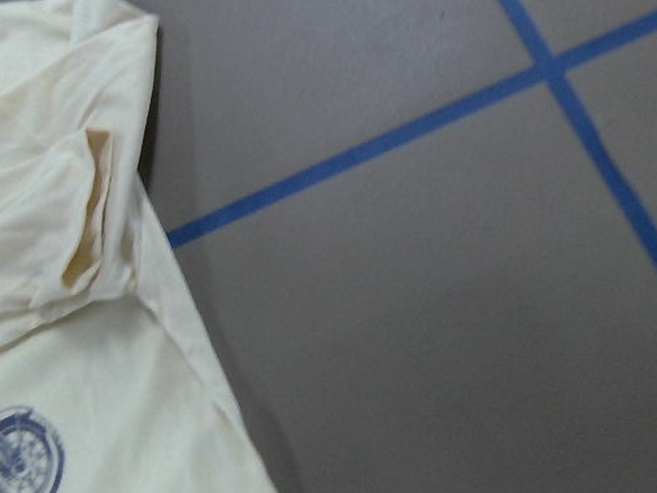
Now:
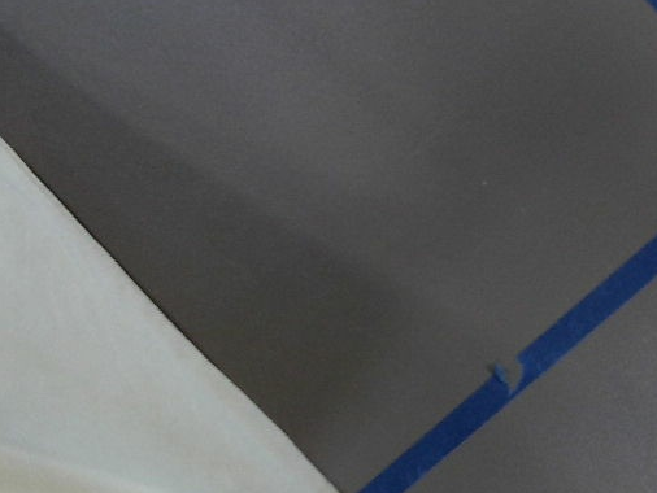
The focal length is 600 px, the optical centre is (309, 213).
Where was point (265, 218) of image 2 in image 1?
out of view
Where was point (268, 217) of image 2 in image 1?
out of view
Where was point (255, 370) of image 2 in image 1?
out of view
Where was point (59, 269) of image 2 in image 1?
out of view
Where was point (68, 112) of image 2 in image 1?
out of view
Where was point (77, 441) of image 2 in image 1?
out of view
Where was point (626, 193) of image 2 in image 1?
out of view
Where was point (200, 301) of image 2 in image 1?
out of view
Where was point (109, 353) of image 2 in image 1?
out of view
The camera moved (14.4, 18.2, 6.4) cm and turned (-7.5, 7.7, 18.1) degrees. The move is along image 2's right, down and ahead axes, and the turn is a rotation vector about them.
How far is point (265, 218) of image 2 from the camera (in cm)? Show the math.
Same point in image 1: out of view, so can't triangulate
Depth ≈ 21.6 cm
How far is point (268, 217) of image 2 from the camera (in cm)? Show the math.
Same point in image 1: out of view, so can't triangulate
Depth ≈ 21.6 cm
